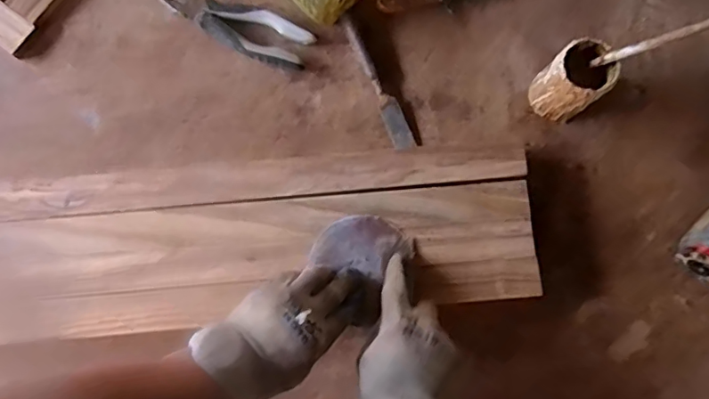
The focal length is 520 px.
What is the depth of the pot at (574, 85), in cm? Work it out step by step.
Edge pixels: (532, 110), (609, 49)
True span ≈ 11.1 cm
Apparent span = √((609 − 532)² + (110 − 49)²) = 98 px
Distance = focal length × true span ÷ apparent span = 520 × 11.1 ÷ 98 = 58.9 cm
